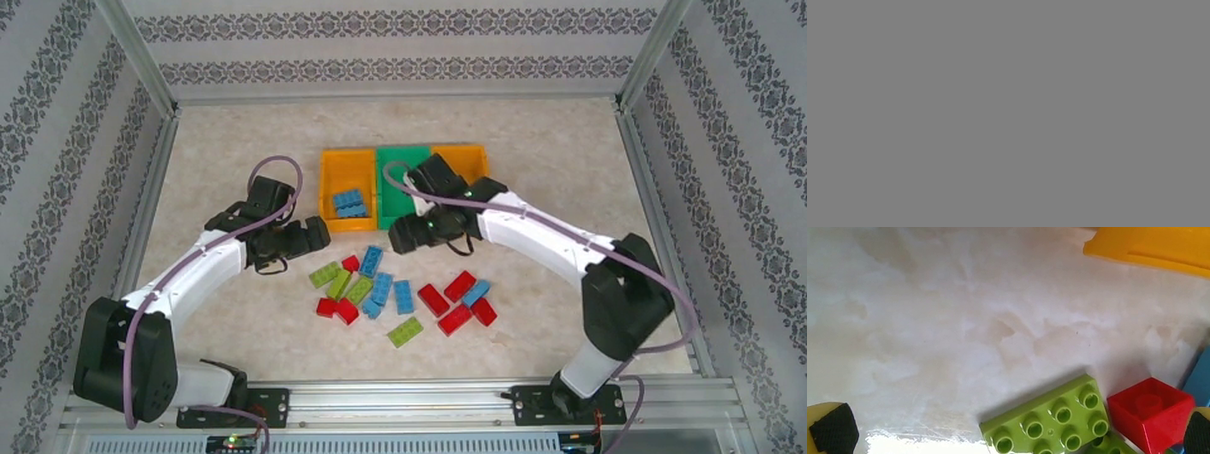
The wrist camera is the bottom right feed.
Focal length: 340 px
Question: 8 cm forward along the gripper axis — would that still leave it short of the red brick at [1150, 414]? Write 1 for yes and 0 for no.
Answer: 0

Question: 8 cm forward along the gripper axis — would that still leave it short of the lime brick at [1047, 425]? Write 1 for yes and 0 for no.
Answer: 0

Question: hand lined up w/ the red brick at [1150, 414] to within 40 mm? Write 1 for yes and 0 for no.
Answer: 0

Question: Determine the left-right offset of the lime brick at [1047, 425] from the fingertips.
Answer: right 1.5 cm

